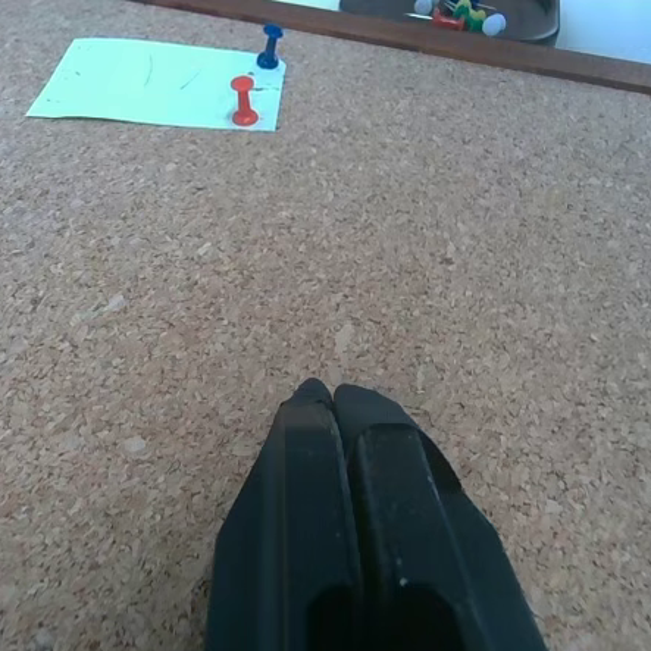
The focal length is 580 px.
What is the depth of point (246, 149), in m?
0.164
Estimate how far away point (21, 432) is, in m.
0.103
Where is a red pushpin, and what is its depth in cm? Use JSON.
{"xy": [244, 102], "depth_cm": 16.9}
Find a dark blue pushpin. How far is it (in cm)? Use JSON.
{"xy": [272, 44], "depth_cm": 19.4}
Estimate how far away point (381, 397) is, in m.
0.095
